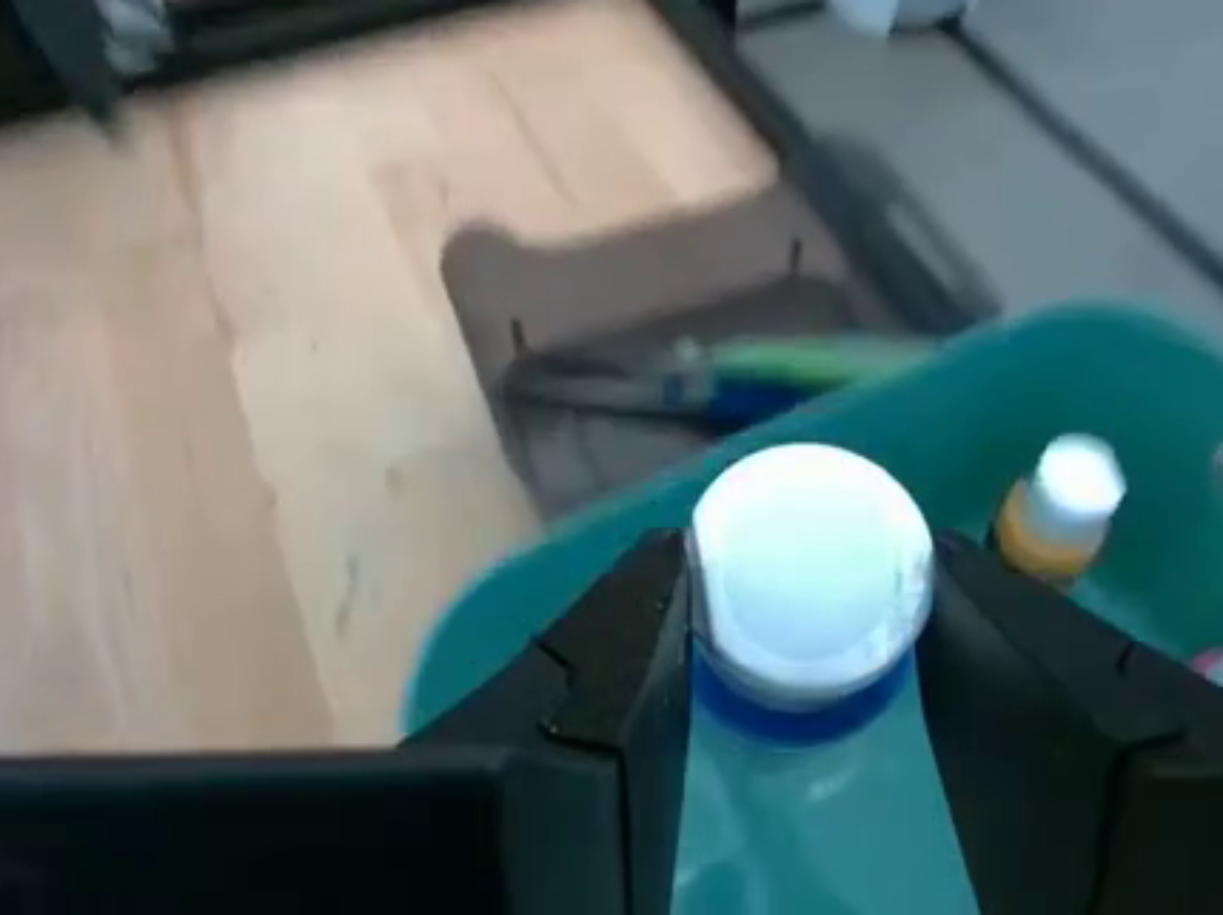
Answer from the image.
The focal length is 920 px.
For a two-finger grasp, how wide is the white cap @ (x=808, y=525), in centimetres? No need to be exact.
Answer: 2 centimetres
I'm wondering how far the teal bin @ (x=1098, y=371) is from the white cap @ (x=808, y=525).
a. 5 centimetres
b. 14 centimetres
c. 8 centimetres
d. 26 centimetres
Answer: d
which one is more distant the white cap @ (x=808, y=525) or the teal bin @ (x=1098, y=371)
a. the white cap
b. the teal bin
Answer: b
